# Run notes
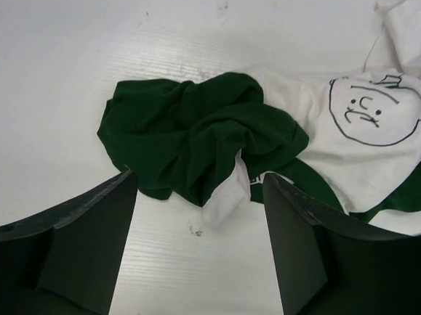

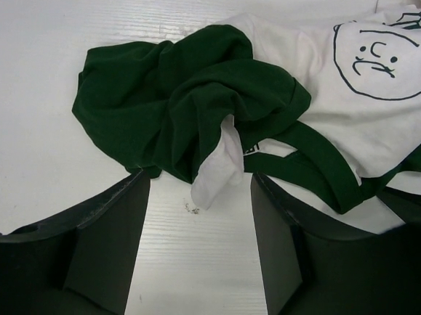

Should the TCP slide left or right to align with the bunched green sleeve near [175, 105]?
Left.

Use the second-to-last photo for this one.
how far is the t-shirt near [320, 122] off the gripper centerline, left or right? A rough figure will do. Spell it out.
One hundred twenty millimetres to the right.

